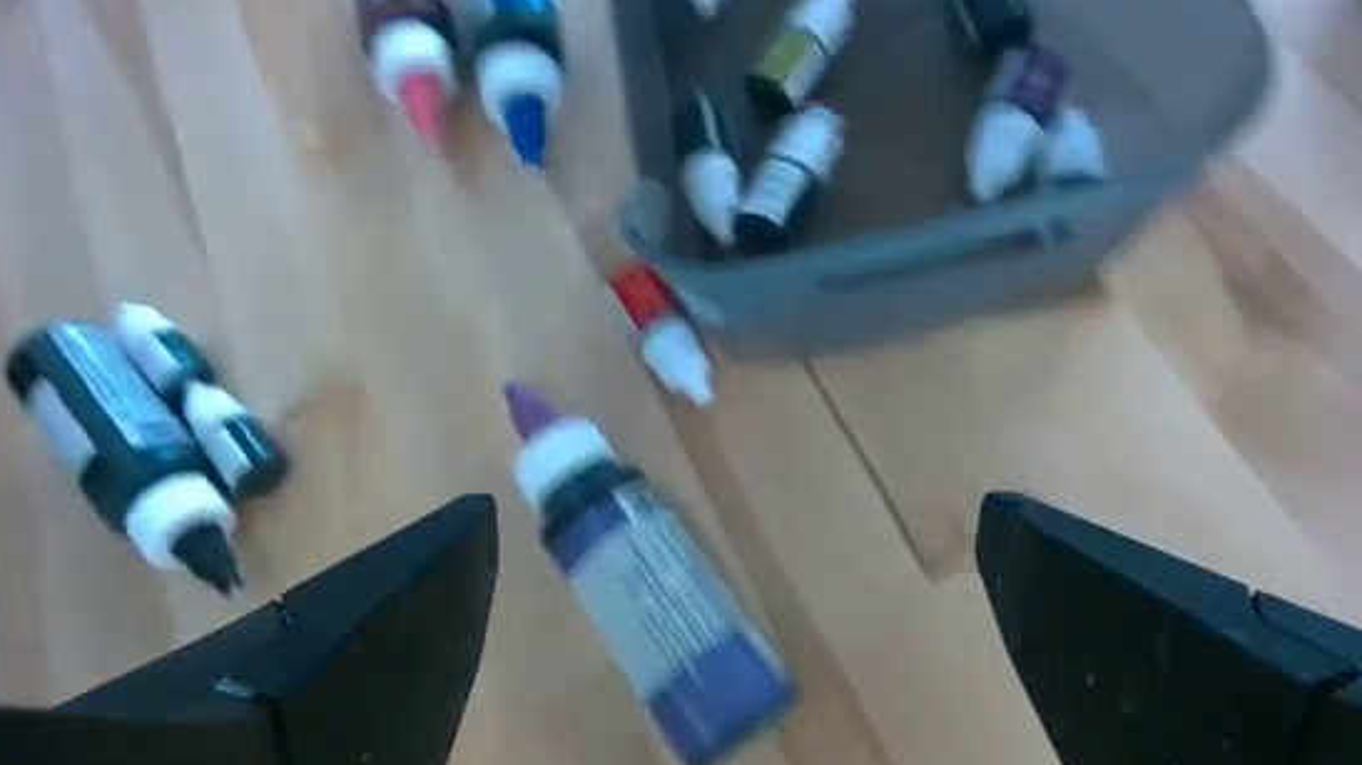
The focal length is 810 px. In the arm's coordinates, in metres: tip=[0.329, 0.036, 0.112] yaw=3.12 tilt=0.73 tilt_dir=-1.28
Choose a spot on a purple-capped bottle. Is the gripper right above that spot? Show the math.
Purple-capped bottle: at (698, 661)
Spot straight below the gripper: (843, 614)
Error right in the picture ≈ -0.032 m
Error up in the picture ≈ -0.013 m
Picture right, in the arm's axes = (cos(yaw), sin(yaw)) = (cos(3.12), sin(3.12)) = (-1.000, 0.022)
Picture up, in the arm's axes = (-sin(yaw), cos(yaw)) = (-0.022, -1.000)
Move = error right * picture right + error up * picture up = -0.032 * (-1.000, 0.022) + (-0.013) * (-0.022, -1.000) = (0.032, 0.012) m
New position = tip + move = (0.329, 0.036) + (0.032, 0.012) = (0.361, 0.048) m
Distance to move = sqrt(0.032^2 + 0.012^2) = 0.034 m
Lined up (within 0.02 m)? 0.034 >= 0.02, so no
